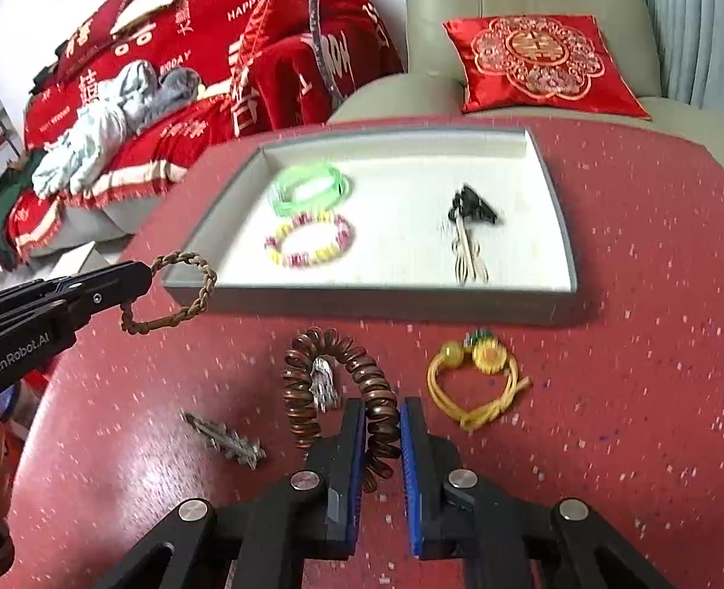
closer to camera: the tray at x=389, y=299 or the gold hairpin at x=469, y=260?
The tray.
I want to know how far the silver hair clip at x=224, y=437 is from the camera. A rough figure will do.
20cm.
Q: distance between the silver hair clip at x=224, y=437 and the tray at x=389, y=299? A rough figure will do.
13cm.
Quick one: pixel x=291, y=275 or pixel x=285, y=166, which is farther out from the camera?
Pixel x=285, y=166.
Pixel x=369, y=578 or pixel x=122, y=576, which one's closer?
Pixel x=122, y=576.
Ranking pixel x=678, y=371 and pixel x=88, y=398 by distance from the camera, which comes out farther?
Pixel x=88, y=398.
